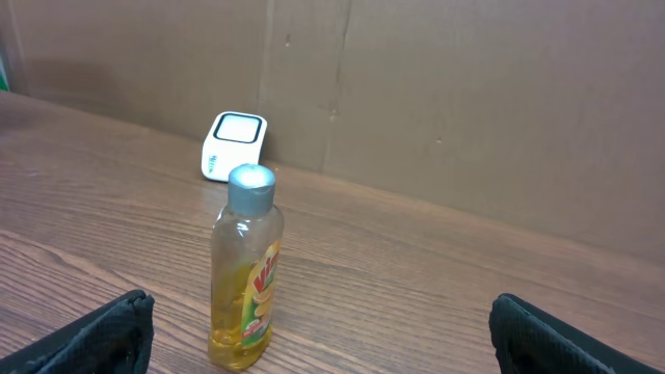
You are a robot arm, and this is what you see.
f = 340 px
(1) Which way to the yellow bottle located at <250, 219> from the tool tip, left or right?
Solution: left
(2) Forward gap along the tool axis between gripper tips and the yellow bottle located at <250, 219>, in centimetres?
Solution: 12.1 centimetres
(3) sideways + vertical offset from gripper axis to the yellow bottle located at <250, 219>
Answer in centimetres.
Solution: left 5.2 centimetres / down 4.2 centimetres
